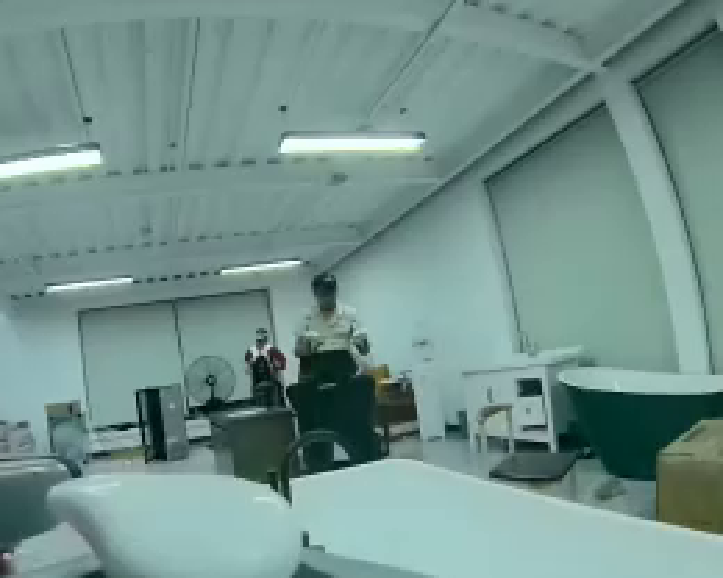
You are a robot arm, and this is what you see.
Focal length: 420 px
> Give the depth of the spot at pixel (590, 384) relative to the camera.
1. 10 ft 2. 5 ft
1
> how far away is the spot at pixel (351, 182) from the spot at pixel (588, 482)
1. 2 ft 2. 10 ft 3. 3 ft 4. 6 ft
2
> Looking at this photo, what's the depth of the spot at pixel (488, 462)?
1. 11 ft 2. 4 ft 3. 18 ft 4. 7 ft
1
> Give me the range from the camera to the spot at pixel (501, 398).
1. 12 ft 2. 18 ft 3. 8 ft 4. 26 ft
1
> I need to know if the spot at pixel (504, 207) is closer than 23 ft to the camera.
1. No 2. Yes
2
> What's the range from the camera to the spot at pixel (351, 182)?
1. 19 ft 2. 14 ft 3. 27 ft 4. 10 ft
2
